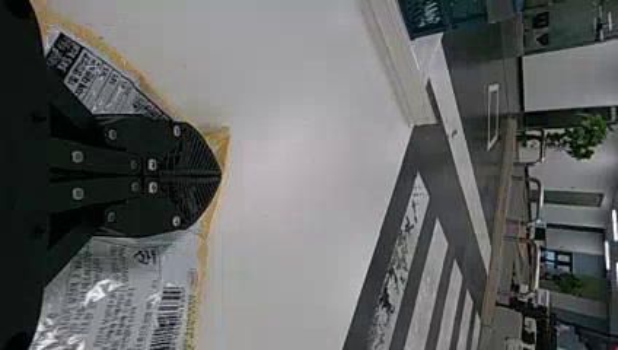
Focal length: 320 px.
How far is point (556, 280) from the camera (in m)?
11.175
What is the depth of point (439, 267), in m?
3.255
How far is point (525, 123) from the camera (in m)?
9.105
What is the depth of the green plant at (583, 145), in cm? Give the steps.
Real span ≈ 71.7 cm
Opposite edges: (573, 127), (591, 157)
Span in the image = √((591 - 573)² + (157 - 127)²) = 35 px
Distance from the camera = focal length × real span / span in the image = 320 × 71.7 / 35 = 655.5 cm
